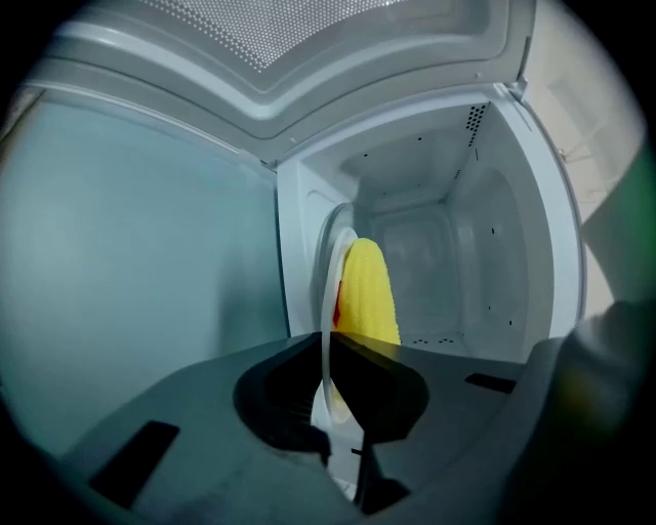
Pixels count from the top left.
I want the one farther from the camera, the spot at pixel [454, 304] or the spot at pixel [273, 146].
Probably the spot at pixel [454, 304].

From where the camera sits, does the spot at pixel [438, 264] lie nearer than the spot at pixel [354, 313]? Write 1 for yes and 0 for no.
0

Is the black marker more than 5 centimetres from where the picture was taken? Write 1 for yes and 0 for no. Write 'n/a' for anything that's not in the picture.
n/a

